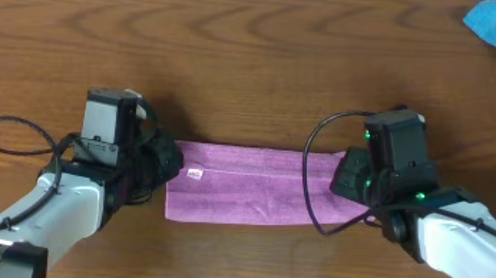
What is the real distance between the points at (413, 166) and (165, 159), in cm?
31.0
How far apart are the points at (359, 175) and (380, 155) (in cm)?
10.6
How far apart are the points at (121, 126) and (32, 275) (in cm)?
30.0
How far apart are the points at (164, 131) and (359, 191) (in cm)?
25.6
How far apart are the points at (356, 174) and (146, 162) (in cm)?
26.0
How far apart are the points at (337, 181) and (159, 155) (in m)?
0.226
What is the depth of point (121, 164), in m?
0.763
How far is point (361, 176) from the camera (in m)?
0.805
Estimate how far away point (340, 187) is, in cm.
81.8
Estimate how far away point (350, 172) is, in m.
0.815
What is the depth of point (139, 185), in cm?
81.0
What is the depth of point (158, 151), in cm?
83.2
